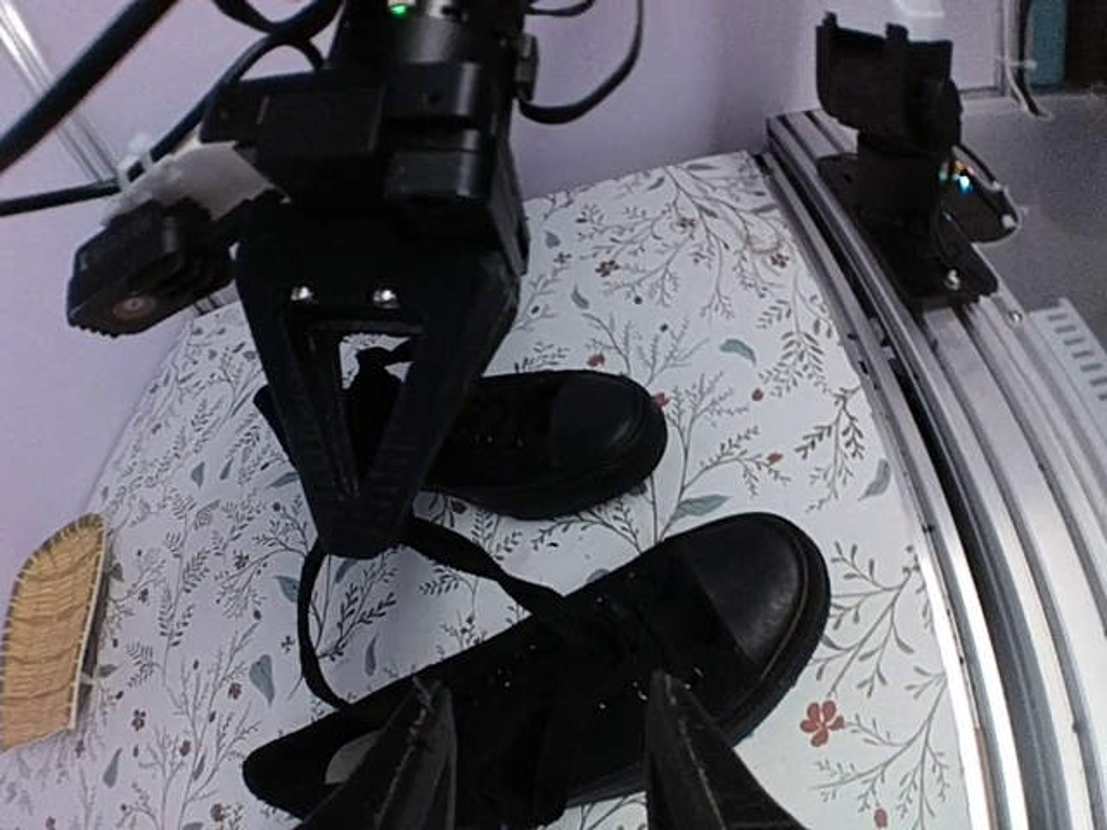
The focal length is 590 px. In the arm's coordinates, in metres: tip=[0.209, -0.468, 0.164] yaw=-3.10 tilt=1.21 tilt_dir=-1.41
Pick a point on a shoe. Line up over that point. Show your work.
Shoe: pixel (720, 609)
Spot straight below the gripper: (668, 784)
Gap right in the image ≈ 0.029 m
Gap up in the image ≈ 0.058 m
Image right, in the arm's axes = (cos(yaw), sin(yaw)) = (cos(-3.10), sin(-3.10)) = (-0.999, -0.042)
Image up, in the arm's axes = (-sin(yaw), cos(yaw)) = (0.042, -0.999)
Move = gap right * image right + gap up * image up = 0.029 * (-0.999, -0.042) + 0.058 * (0.042, -0.999) = (-0.027, -0.059) m
Target = tip + move = (0.209, -0.468) + (-0.027, -0.059) = (0.182, -0.527) m
Distance to move = sqrt((-0.027)^2 + (-0.059)^2) = 0.065 m
Lined up to begin with (within 0.02 m)? 0.065 >= 0.02, so no
